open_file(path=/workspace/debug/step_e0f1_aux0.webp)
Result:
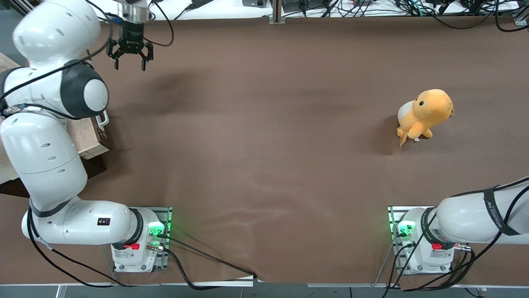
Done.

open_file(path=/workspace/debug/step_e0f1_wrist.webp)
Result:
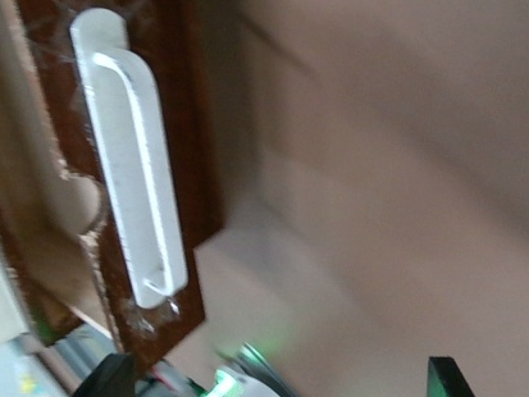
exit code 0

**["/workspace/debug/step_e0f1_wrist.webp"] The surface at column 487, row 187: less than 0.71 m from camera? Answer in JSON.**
{"estimate": true}

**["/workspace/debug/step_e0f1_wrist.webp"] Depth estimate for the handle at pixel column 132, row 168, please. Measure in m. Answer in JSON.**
{"estimate_m": 0.325}

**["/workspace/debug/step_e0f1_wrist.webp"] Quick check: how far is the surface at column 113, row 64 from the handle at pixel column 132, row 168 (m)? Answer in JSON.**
{"estimate_m": 0.067}

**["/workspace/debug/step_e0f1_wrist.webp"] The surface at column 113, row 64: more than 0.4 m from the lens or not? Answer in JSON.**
{"estimate": false}

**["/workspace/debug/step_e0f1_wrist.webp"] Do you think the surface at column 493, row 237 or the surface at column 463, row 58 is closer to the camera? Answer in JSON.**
{"estimate": "surface at column 463, row 58"}

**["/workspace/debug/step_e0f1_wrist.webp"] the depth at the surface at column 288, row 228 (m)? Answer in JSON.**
{"estimate_m": 0.505}

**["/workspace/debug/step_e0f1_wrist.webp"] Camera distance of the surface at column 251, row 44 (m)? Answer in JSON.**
{"estimate_m": 0.420}

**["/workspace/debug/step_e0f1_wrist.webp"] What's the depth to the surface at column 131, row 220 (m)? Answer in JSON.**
{"estimate_m": 0.339}

